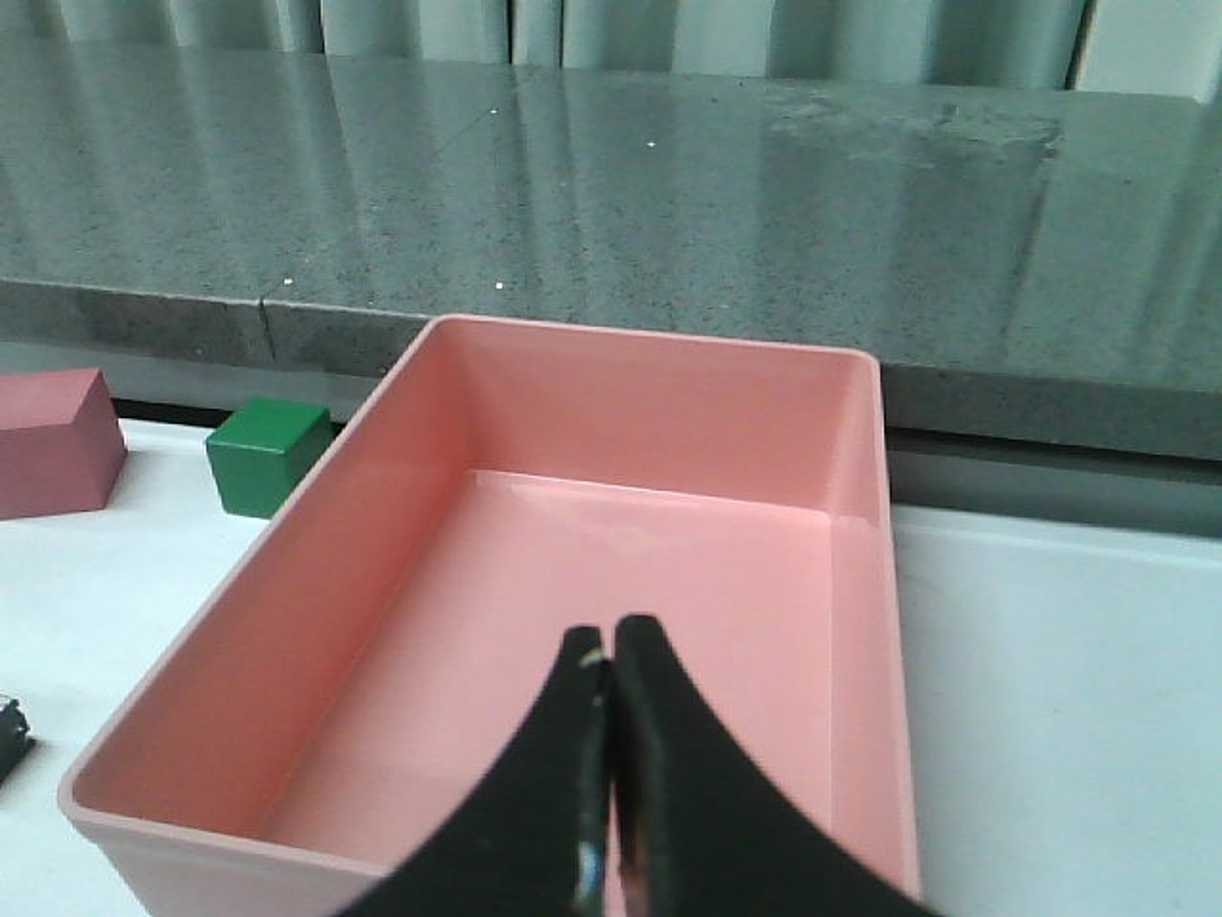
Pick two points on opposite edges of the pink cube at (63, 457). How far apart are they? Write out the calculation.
Actual size ~ 7.9 cm
Edge pixels: (63, 371), (63, 512)
Size in the image = 512 - 371 = 141 px
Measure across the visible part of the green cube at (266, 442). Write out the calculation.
Actual size ~ 6.7 cm
Edge pixels: (221, 500), (298, 404)
Size in the image = sqrt((298 - 221)**2 + (500 - 404)**2) = 123 px
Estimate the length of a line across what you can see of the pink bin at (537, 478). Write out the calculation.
Actual size ~ 24.6 cm
Edge pixels: (192, 624), (894, 597)
Size in the image = sqrt((894 - 192)**2 + (624 - 597)**2) = 703 px
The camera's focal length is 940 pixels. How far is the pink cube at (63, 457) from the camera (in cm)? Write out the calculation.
Depth = focal length * actual size / size in the image = 940 * 7.9 / 141 = 52.7 cm
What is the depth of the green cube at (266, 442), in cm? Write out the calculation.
Depth = focal length * actual size / size in the image = 940 * 6.7 / 123 = 51.2 cm
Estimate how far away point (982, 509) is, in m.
0.55
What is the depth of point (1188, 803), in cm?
38.8
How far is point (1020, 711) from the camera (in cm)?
42.5
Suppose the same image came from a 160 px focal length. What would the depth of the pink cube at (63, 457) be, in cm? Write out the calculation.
Depth = focal length * actual size / size in the image = 160 * 7.9 / 141 = 9.0 cm
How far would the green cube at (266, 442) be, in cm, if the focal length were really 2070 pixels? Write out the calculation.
Depth = focal length * actual size / size in the image = 2070 * 6.7 / 123 = 112.8 cm
